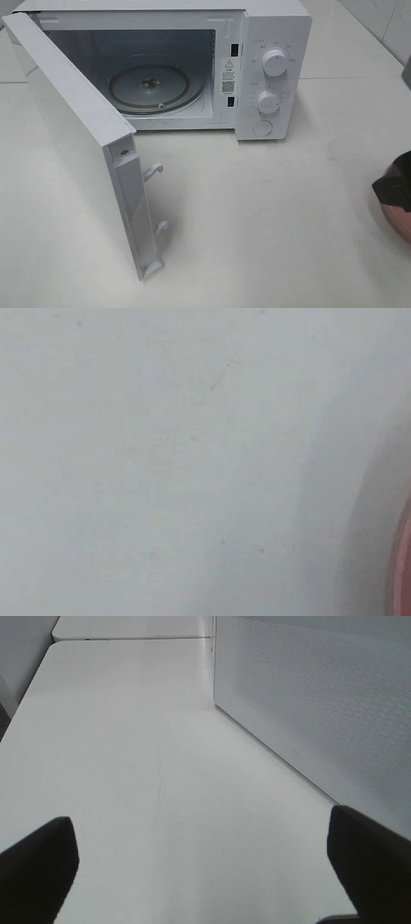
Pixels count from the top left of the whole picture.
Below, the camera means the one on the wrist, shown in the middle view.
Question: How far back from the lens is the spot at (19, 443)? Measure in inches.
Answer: 11.3in.

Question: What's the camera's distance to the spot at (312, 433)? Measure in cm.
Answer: 28.6cm.

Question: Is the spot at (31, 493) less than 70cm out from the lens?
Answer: Yes.

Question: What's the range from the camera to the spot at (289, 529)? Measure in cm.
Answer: 28.1cm.

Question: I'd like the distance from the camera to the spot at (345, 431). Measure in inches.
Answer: 11.3in.

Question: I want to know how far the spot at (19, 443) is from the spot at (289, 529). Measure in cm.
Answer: 8.6cm.

